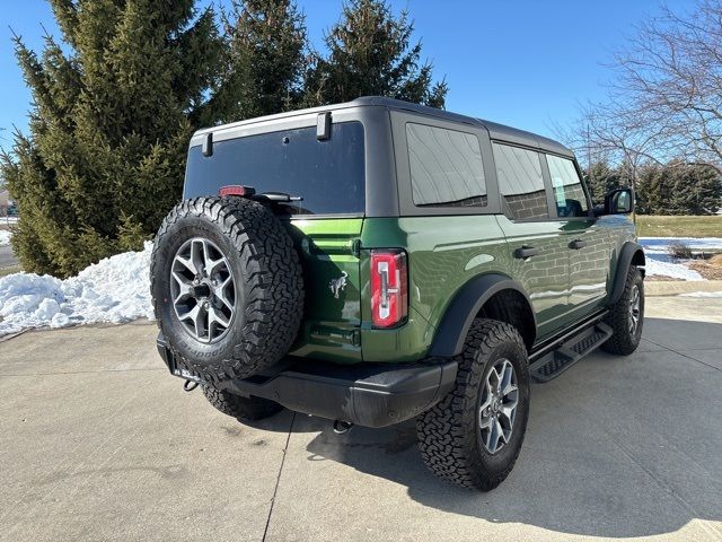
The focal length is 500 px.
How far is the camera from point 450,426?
2.48m

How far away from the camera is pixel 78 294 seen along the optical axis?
762cm

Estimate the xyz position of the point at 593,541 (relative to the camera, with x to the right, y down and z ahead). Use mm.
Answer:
(1061, 1230, 2283)

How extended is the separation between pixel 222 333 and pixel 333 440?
4.49 ft

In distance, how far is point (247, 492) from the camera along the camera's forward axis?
107 inches

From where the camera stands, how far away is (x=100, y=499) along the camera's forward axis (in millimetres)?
2676

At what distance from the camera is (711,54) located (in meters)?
10.5

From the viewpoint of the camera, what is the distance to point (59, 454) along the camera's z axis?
3195 mm

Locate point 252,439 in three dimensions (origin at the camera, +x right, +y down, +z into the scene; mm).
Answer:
(-735, 1138, 3385)

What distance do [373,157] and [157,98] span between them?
838cm

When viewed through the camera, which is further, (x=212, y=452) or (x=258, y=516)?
(x=212, y=452)

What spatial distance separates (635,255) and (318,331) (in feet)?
13.4

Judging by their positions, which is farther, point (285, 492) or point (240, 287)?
point (285, 492)

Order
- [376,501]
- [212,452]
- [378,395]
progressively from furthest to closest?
[212,452], [376,501], [378,395]

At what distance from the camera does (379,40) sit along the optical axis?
14.0 m

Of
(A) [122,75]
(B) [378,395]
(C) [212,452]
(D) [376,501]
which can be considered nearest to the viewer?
(B) [378,395]

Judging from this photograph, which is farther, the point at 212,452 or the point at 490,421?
the point at 212,452

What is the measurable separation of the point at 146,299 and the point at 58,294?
4.39 feet

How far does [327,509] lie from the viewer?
2566mm

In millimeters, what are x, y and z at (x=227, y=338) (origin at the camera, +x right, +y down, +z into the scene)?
(-624, 313, 2340)

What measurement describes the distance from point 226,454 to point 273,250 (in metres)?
1.59

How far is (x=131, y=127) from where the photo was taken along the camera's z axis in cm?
960

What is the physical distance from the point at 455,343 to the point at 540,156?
6.94ft
